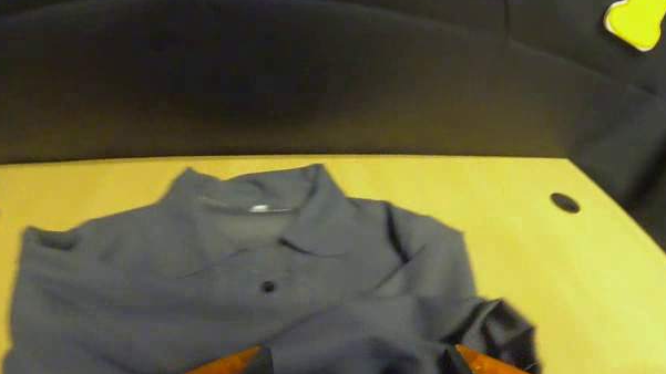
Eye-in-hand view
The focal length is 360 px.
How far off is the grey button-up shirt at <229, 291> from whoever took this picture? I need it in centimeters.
approximately 30.8 centimetres

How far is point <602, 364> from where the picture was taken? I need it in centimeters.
approximately 24.3 centimetres

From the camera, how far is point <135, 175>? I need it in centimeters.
approximately 42.1 centimetres

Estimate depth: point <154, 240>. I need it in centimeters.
approximately 33.7 centimetres

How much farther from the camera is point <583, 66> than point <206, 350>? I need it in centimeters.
approximately 11.3 centimetres

